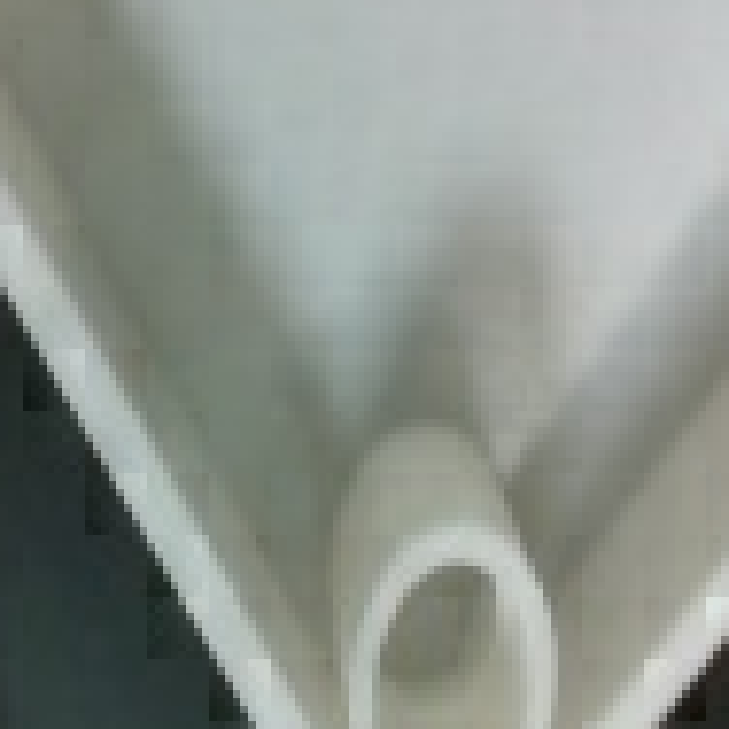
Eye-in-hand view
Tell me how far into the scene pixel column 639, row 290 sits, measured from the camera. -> 20.9 cm.
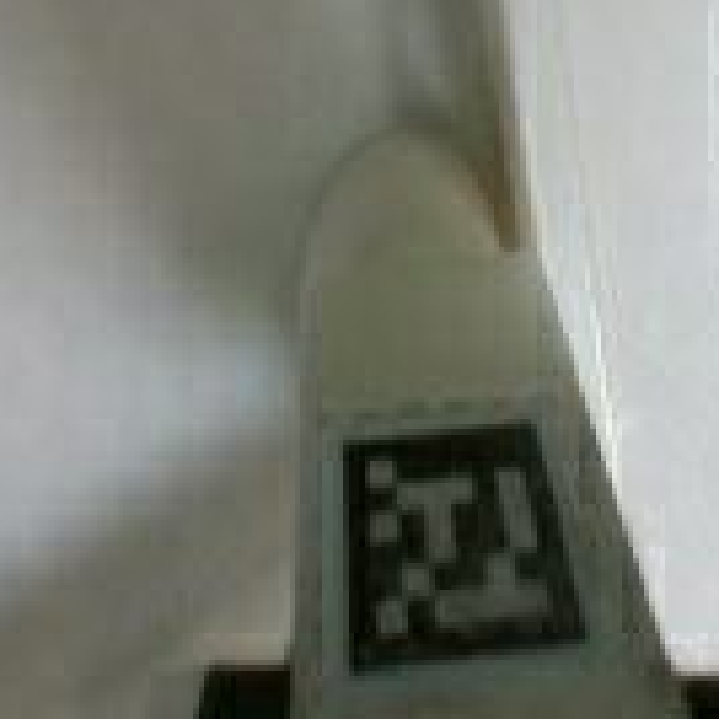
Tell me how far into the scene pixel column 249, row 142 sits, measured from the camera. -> 12.1 cm.
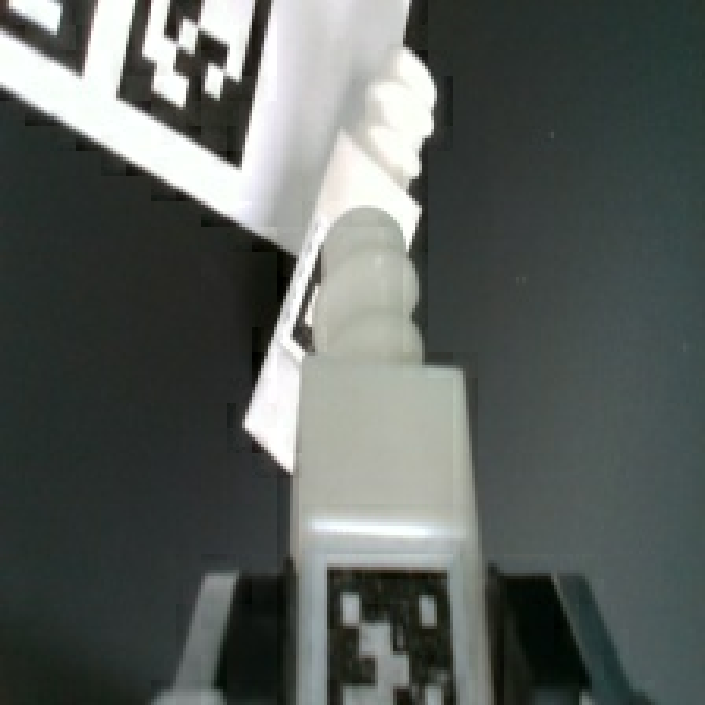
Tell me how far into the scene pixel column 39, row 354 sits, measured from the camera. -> 18.2 cm.
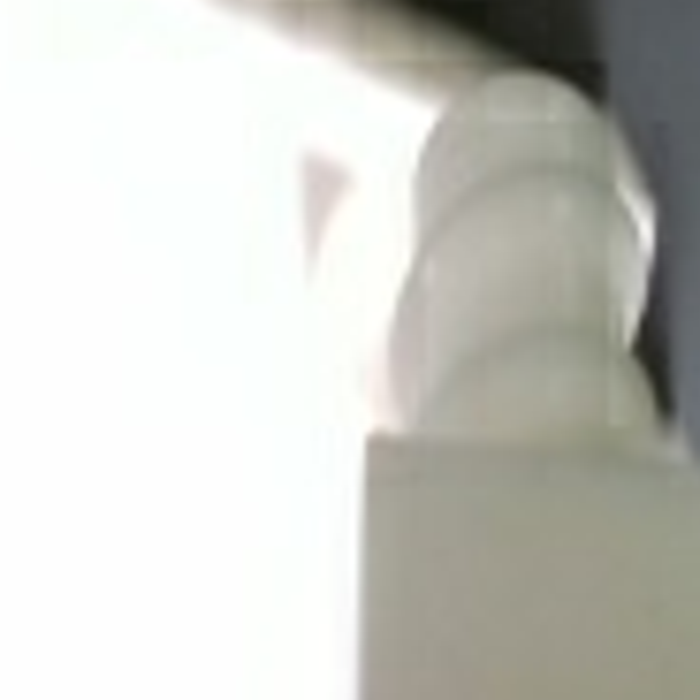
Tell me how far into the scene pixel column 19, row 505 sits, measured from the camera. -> 19.5 cm.
